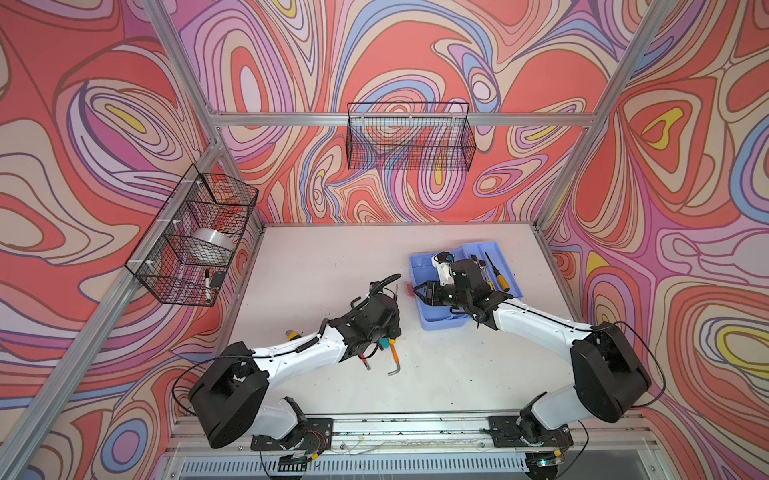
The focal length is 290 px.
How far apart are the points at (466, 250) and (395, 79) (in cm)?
57.7
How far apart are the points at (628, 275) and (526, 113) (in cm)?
57.3
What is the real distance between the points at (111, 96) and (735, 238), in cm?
127.5
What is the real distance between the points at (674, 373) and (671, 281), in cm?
21.5
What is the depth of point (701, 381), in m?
0.629
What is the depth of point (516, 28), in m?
0.776
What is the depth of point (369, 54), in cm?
81.2
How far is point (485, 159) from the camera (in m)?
1.053
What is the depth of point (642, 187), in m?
0.772
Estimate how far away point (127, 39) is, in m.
0.635
